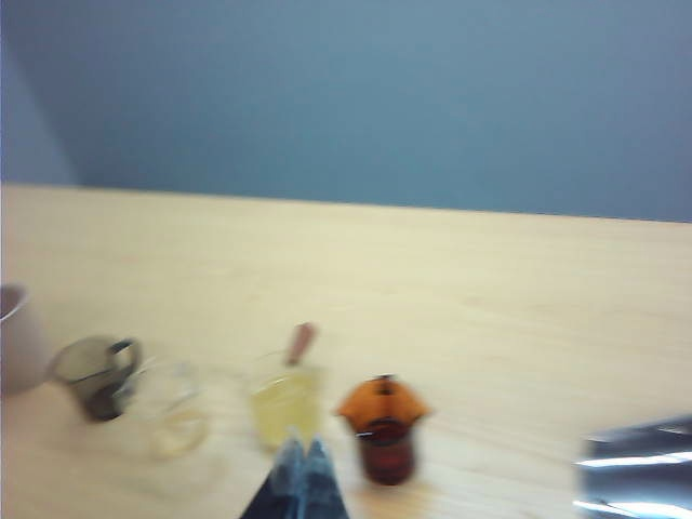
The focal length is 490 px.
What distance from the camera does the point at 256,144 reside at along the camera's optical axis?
5.987 feet

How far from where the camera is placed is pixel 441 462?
1.298ft

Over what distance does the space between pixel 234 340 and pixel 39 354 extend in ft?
0.638

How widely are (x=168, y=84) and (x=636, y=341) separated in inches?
70.15

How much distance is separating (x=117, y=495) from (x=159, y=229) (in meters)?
0.444

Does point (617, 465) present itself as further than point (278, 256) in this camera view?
No

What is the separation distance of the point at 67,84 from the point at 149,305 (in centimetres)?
178.9

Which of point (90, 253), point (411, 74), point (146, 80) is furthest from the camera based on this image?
point (146, 80)

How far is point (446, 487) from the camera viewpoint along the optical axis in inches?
14.89

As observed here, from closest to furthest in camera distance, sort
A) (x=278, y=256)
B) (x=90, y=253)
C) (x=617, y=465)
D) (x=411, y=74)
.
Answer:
(x=617, y=465), (x=278, y=256), (x=90, y=253), (x=411, y=74)

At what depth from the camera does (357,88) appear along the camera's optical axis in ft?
5.062

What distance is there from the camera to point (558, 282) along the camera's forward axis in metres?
0.557

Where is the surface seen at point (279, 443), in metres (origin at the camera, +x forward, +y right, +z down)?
(0.422, -0.062, 0.159)

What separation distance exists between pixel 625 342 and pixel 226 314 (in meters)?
0.424

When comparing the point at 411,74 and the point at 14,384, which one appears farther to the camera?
the point at 411,74

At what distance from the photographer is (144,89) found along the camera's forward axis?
185.5 cm

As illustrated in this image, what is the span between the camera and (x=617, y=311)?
51.1 centimetres

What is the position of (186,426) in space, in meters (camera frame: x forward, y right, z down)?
(0.451, -0.151, 0.154)

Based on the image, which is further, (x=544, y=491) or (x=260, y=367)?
(x=260, y=367)

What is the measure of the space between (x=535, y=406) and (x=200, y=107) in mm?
1703

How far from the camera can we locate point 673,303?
0.510 metres

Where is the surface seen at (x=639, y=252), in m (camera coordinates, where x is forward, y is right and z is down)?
(0.585, 0.340, -0.007)

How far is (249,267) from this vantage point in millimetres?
651
